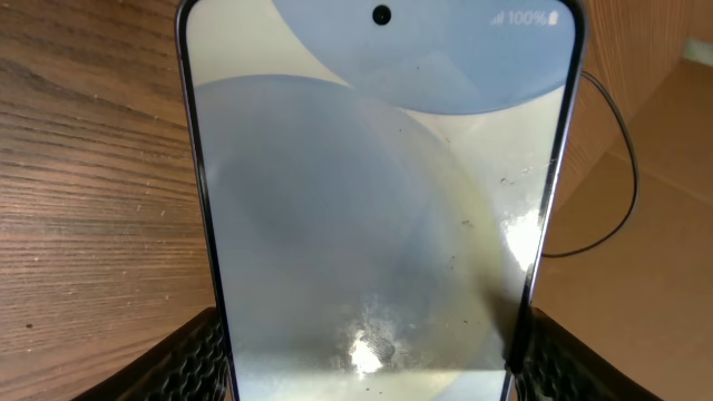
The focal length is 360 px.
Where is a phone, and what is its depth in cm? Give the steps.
Location: (380, 107)
Opposite edges: (201, 200), (550, 200)
Size in pixels = 550 - 201 = 349 px
True size ≈ 7.6 cm
Depth = focal length * true size / size in pixels = 360 * 7.6 / 349 = 7.8 cm
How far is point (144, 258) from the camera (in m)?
0.205
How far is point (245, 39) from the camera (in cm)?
6.7
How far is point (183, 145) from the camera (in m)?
0.181
